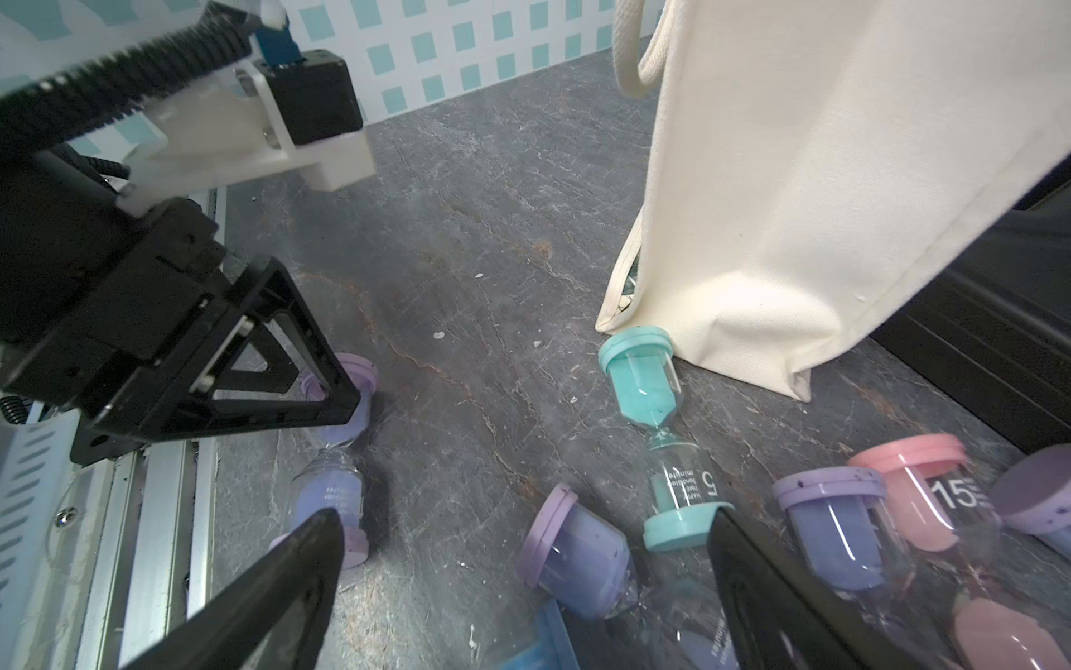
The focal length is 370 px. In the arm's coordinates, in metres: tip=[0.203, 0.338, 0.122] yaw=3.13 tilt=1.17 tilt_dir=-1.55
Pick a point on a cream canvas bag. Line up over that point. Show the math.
Cream canvas bag: pixel (857, 127)
Going straight down, the gripper lands at: (542, 587)
Offset right in the image ≈ 0.126 m
Offset up in the image ≈ 0.120 m
Image right, in the arm's axes = (cos(yaw), sin(yaw)) = (cos(3.13), sin(3.13)) = (-1.000, 0.012)
Image up, in the arm's axes = (-sin(yaw), cos(yaw)) = (-0.012, -1.000)
Move = offset right · image right + offset up · image up = 0.126 · (-1.000, 0.012) + 0.120 · (-0.012, -1.000) = (-0.127, -0.118) m
Target = tip + move = (0.203, 0.338) + (-0.127, -0.118) = (0.076, 0.220) m
Length of the move = √((-0.127)² + (-0.118)²) = 0.173 m
Lined up already (within 0.02 m)? 0.173 ≥ 0.02, so no
